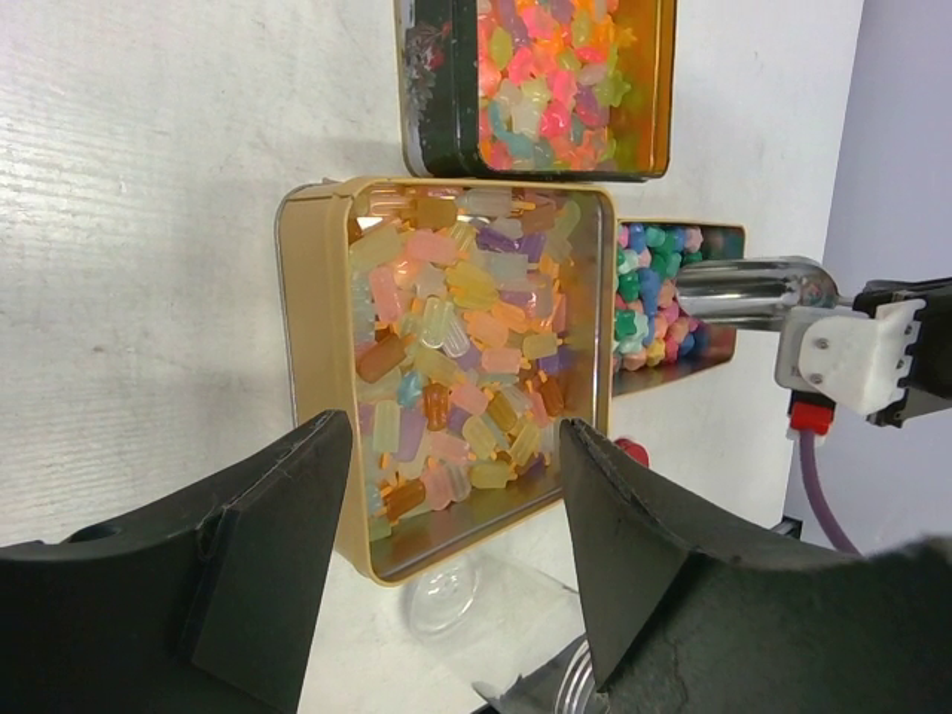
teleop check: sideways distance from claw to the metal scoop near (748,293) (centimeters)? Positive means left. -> -21.1
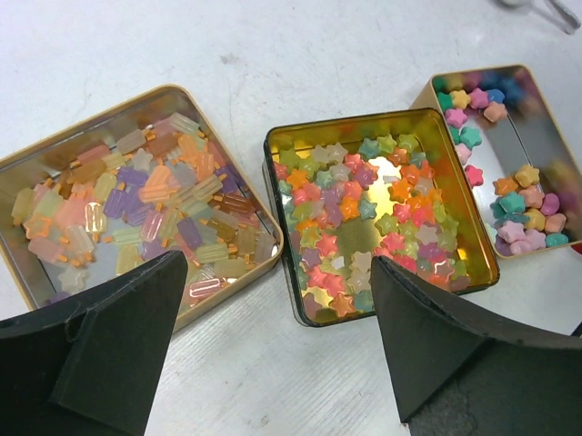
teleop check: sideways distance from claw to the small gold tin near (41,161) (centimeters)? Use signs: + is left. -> 20.9
